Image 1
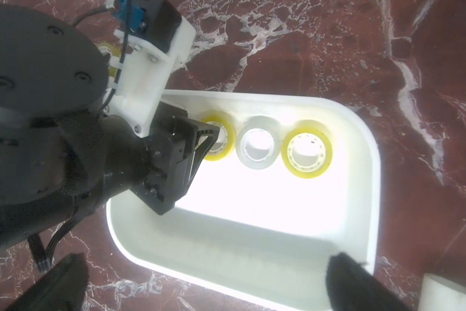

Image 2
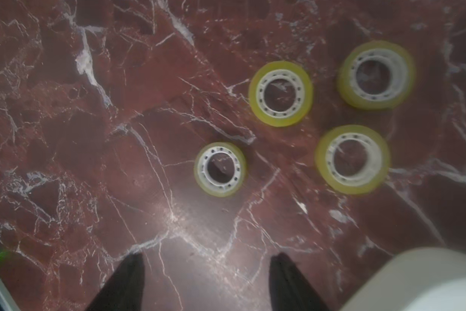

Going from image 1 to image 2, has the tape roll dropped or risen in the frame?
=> risen
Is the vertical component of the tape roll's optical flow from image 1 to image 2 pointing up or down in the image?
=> up
